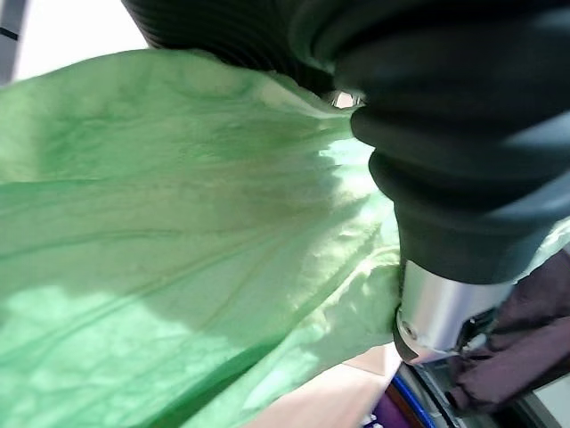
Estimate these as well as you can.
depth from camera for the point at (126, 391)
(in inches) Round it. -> ~4in.
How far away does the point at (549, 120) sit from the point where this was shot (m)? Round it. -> ~0.04m.
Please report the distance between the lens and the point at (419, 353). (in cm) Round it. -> ~9cm.
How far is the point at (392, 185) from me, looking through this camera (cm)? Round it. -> ~6cm.
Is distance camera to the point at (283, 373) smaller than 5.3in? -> Yep.
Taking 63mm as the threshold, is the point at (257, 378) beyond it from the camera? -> Yep.
